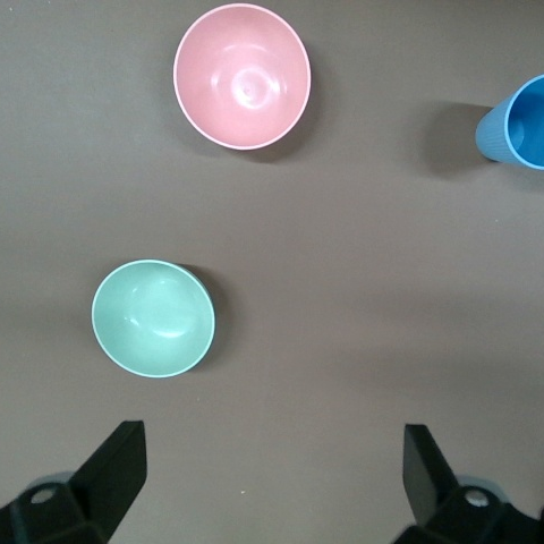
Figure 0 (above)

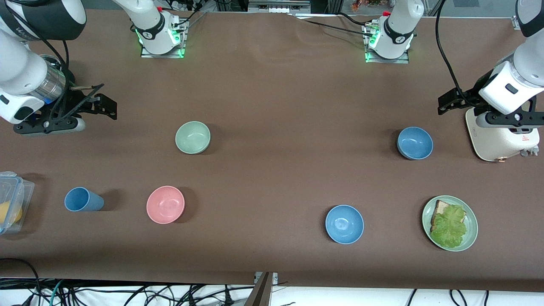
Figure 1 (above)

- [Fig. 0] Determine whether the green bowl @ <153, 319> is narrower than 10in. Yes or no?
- Yes.
